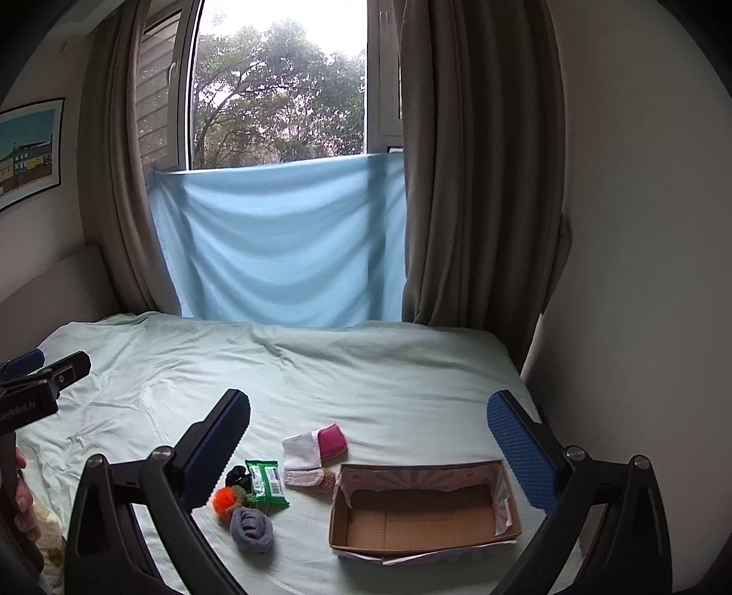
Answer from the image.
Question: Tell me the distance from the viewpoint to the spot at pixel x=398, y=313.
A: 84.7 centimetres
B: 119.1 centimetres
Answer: B

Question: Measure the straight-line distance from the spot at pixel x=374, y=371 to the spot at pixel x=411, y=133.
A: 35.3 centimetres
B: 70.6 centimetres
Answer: B

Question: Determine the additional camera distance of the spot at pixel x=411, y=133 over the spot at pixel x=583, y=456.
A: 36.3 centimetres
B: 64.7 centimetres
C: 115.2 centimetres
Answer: B

